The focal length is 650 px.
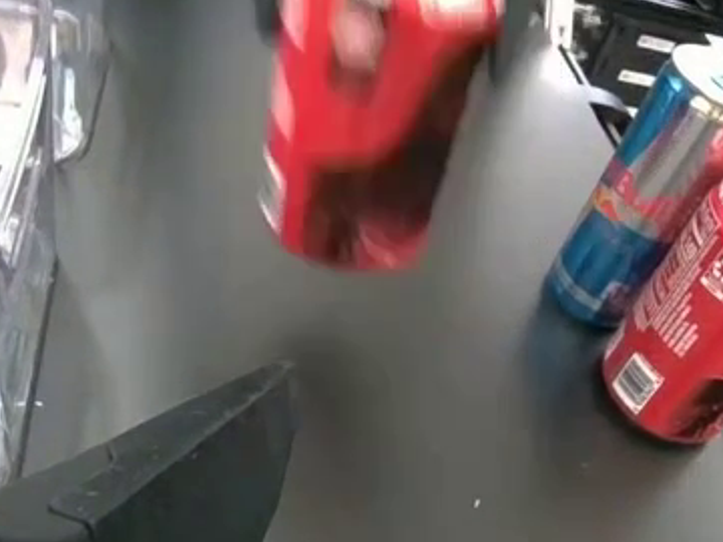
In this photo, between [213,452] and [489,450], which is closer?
[213,452]

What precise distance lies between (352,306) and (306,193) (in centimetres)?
10.4

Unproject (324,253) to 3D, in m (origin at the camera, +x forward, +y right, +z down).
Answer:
(0.223, -0.011, -0.006)

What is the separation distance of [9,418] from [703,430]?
0.891ft

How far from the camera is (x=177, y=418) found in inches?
3.33

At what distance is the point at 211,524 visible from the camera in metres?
0.081

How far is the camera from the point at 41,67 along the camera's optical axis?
21.0 cm

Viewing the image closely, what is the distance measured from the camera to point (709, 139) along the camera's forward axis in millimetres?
240

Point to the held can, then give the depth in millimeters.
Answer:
(360, 85), 182 millimeters

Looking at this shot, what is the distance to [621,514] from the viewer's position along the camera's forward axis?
255 mm

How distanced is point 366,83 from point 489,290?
174 millimetres

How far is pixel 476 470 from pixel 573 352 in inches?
3.53

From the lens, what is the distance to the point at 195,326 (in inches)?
11.11

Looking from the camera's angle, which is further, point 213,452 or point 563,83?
point 563,83

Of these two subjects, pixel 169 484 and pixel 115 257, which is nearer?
pixel 169 484

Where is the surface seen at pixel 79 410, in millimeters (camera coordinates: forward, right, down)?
(248, -98, 50)

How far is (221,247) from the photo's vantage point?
0.315m

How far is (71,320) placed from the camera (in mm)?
273

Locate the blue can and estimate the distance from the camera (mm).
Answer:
[665, 179], 258 mm
